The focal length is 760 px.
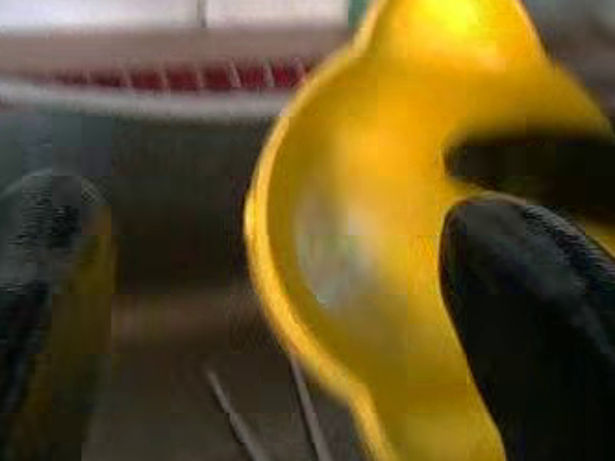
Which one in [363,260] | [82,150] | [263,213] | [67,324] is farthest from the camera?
[82,150]

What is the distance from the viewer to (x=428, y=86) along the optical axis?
0.23 m

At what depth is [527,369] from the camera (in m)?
0.08

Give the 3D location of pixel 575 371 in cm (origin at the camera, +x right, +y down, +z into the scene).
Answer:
(2.4, 1.3, 7.2)

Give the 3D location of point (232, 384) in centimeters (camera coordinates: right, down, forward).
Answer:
(-4.3, 8.6, 42.2)

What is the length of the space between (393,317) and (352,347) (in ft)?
0.07

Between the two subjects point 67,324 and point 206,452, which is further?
point 206,452

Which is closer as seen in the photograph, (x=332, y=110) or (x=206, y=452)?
(x=332, y=110)

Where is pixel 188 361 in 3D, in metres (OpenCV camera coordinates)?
(-0.069, 0.075, 0.425)

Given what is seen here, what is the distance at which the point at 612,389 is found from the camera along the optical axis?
6.7 centimetres

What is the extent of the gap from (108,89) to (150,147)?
3.6cm

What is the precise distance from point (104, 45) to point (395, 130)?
0.23 metres

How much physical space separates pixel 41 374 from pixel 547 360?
4.8cm

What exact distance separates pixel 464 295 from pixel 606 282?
2.2 centimetres

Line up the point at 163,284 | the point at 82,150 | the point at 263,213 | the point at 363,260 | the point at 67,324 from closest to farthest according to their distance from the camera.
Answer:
the point at 67,324 < the point at 263,213 < the point at 363,260 < the point at 82,150 < the point at 163,284

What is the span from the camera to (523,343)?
0.269 ft

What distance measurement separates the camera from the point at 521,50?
0.23 metres

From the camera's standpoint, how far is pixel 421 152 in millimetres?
240

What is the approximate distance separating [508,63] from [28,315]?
196 millimetres

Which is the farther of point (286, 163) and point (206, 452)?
point (206, 452)

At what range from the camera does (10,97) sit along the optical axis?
0.33 meters

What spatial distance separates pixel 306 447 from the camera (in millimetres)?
399

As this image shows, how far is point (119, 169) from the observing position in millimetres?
370
